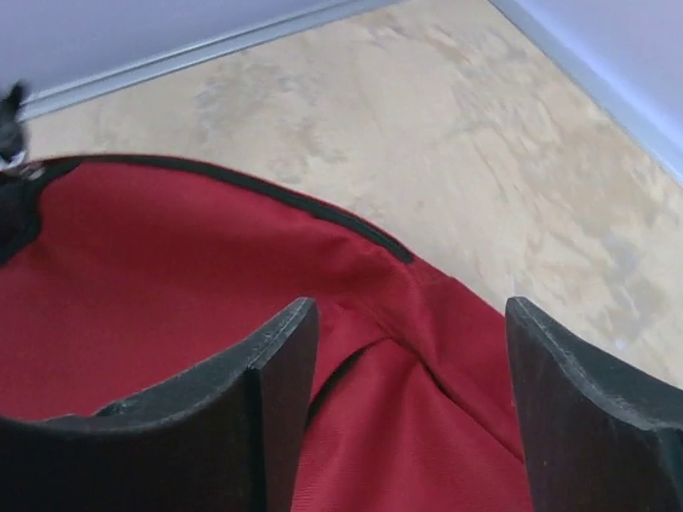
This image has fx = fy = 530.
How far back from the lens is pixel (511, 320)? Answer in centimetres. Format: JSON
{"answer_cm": 13.0}
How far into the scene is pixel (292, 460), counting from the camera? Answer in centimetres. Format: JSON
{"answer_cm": 11.7}
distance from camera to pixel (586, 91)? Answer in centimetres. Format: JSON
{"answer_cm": 44.8}
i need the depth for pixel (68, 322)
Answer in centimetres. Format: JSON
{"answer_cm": 34.7}
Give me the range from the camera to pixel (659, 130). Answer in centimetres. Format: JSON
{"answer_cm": 40.1}
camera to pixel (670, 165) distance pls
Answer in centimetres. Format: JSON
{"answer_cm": 38.2}
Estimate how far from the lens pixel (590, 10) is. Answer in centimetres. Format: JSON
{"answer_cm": 44.7}
